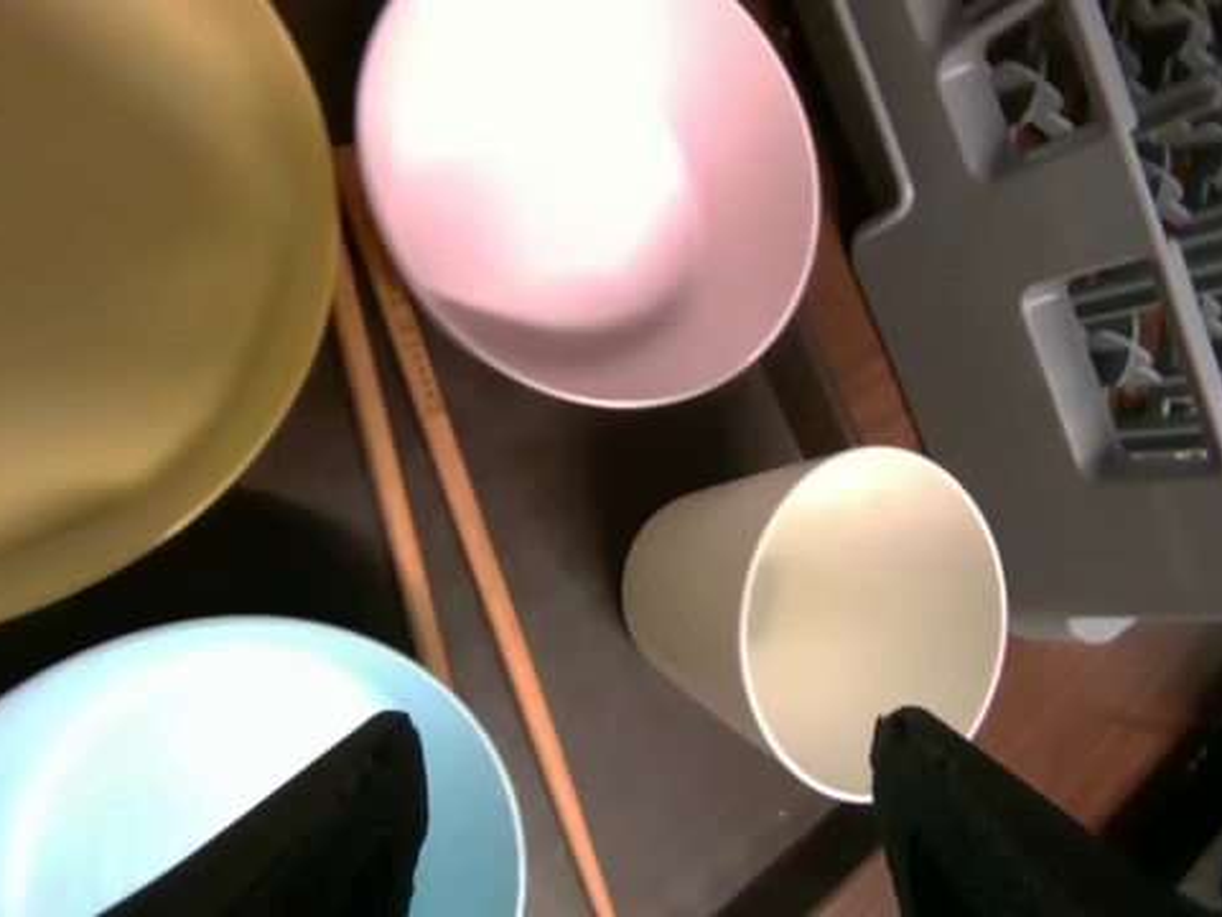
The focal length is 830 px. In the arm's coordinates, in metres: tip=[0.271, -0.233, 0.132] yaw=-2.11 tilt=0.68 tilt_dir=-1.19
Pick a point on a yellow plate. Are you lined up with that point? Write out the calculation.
Yellow plate: at (80, 205)
Spot straight below the gripper: (412, 619)
Gap right in the picture ≈ -0.078 m
Gap up in the picture ≈ 0.098 m
Picture right, in the arm's axes = (cos(yaw), sin(yaw)) = (cos(-2.11), sin(-2.11)) = (-0.513, -0.858)
Picture up, in the arm's axes = (-sin(yaw), cos(yaw)) = (0.858, -0.513)
Move = gap right × picture right + gap up × picture up = -0.078 × (-0.513, -0.858) + 0.098 × (0.858, -0.513) = (0.124, 0.017) m
New position = tip + move = (0.271, -0.233) + (0.124, 0.017) = (0.395, -0.216) m
Length of the move = √(0.124² + 0.017²) = 0.125 m
Lined up (within 0.02 m)? 0.125 ≥ 0.02, so no
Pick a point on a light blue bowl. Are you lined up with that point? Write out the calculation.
Light blue bowl: at (146, 739)
Spot straight below the gripper: (412, 619)
Gap right in the picture ≈ -0.060 m
Gap up in the picture ≈ -0.025 m
Picture right, in the arm's axes = (cos(yaw), sin(yaw)) = (cos(-2.11), sin(-2.11)) = (-0.513, -0.858)
Picture up, in the arm's axes = (-sin(yaw), cos(yaw)) = (0.858, -0.513)
Move = gap right × picture right + gap up × picture up = -0.060 × (-0.513, -0.858) + (-0.025) × (0.858, -0.513) = (0.009, 0.064) m
New position = tip + move = (0.271, -0.233) + (0.009, 0.064) = (0.280, -0.169) m
Length of the move = √(0.009² + 0.064²) = 0.065 m
Lined up (within 0.02 m)? 0.065 ≥ 0.02, so no
